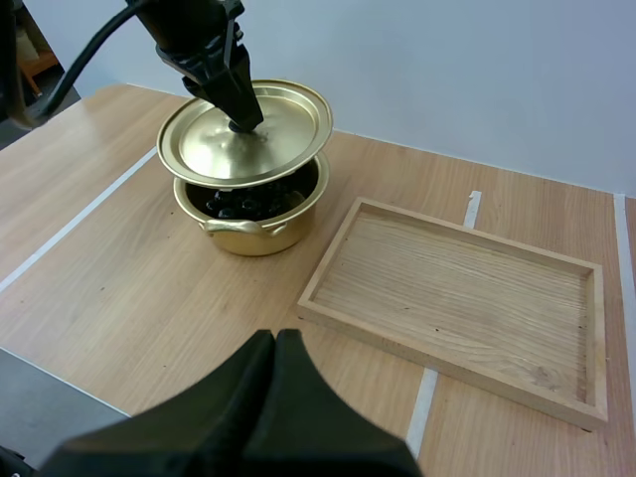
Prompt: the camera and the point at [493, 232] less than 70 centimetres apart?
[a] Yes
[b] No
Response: [a]

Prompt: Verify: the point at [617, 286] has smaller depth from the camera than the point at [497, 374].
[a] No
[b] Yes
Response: [a]

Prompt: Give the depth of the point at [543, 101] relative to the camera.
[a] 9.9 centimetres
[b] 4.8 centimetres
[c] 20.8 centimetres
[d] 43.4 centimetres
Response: [d]

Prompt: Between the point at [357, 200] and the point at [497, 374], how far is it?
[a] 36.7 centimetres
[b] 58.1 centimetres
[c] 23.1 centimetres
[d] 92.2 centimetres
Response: [c]

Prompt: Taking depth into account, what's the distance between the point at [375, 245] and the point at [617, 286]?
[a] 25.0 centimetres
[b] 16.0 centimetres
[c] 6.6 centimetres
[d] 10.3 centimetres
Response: [a]

